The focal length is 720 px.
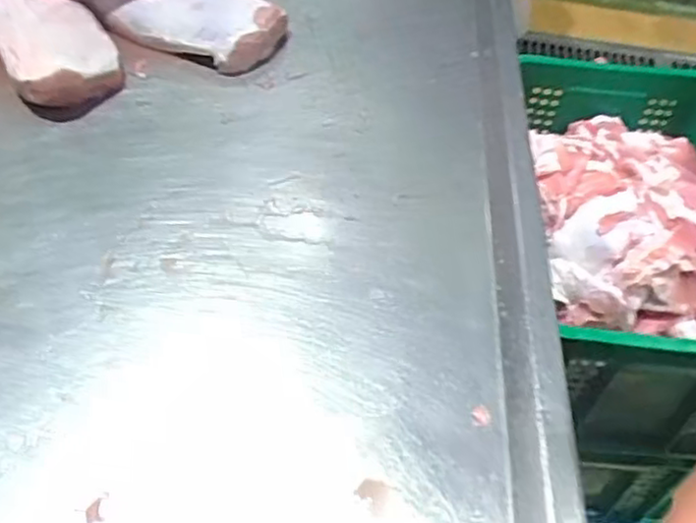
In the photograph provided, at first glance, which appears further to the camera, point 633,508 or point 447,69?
point 633,508

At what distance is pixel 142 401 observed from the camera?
62.7 cm

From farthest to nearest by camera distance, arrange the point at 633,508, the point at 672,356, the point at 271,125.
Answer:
the point at 633,508, the point at 271,125, the point at 672,356

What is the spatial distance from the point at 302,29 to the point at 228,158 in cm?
29.0

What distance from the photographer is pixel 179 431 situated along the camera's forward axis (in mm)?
609

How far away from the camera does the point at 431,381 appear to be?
2.126ft

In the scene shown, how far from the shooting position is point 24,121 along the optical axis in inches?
33.64

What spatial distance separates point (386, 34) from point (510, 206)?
1.259 feet

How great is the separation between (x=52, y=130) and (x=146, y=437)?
427 mm

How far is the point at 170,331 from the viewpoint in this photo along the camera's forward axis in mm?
670

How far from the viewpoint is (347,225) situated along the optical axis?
77.0cm

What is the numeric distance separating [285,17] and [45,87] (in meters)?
0.332

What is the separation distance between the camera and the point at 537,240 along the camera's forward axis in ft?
2.451

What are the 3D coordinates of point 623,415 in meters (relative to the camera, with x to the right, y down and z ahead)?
(0.357, 0.199, 0.939)

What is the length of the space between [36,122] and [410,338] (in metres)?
0.520

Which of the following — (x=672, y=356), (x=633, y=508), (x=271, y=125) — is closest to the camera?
(x=672, y=356)

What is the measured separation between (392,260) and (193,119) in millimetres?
333

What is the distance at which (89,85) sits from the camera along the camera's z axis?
34.75 inches

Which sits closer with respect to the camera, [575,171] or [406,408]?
[406,408]

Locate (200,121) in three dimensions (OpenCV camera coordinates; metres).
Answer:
(-0.181, -0.171, 0.884)

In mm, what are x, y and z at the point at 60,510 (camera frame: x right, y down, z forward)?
(-223, 193, 565)

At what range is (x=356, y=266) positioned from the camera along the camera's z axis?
72.5cm

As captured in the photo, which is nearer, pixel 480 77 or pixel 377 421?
pixel 377 421
